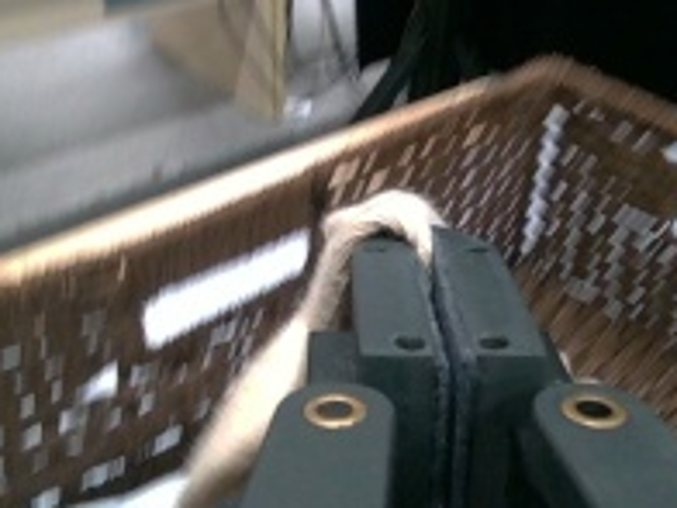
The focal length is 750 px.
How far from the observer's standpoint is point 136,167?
5.451ft

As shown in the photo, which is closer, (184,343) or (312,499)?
(312,499)

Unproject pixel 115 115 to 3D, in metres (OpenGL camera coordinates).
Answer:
(-0.544, 0.338, -1.833)

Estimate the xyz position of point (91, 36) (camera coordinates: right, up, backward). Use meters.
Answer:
(-0.725, 0.640, -2.200)

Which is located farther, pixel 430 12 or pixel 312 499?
pixel 430 12

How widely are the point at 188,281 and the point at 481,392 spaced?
0.211m

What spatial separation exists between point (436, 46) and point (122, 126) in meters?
0.779

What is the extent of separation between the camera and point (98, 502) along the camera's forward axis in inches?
11.70

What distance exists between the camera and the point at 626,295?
37.6 cm

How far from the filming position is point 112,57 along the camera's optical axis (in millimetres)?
2099

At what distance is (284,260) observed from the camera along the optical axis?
0.307m

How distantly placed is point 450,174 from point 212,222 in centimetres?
12.7

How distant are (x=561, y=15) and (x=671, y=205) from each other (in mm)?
1280

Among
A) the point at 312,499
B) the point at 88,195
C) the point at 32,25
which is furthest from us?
the point at 88,195

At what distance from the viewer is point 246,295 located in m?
0.301

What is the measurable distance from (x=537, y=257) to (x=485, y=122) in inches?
3.91

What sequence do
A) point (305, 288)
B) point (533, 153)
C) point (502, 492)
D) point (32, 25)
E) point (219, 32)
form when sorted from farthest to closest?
point (219, 32) → point (32, 25) → point (533, 153) → point (305, 288) → point (502, 492)

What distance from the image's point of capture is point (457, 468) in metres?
0.083

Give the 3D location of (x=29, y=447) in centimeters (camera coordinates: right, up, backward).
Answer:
(-10.9, -6.8, -26.4)

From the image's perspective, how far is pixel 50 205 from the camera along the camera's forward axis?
1.535 meters

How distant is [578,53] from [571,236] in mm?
1234

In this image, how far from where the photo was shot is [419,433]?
0.265 ft

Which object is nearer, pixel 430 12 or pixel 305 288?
pixel 305 288
